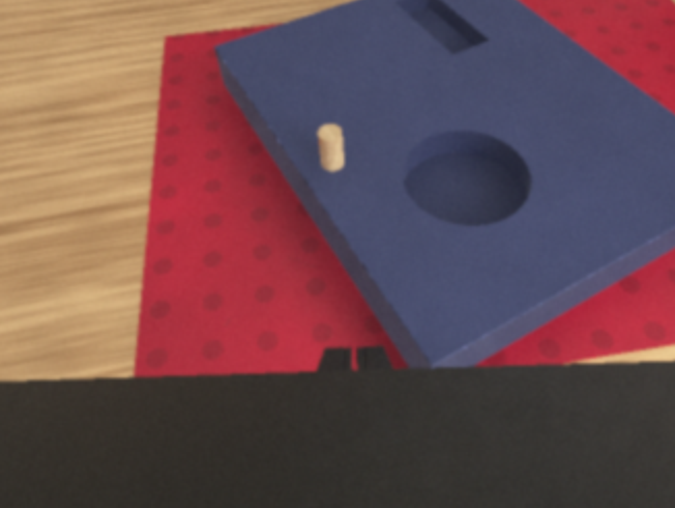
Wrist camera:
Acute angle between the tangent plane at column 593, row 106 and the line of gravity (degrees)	90
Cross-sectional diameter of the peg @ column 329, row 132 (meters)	0.01
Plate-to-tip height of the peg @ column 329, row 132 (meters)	0.02
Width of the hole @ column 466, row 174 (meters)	0.05
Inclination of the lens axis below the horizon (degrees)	56
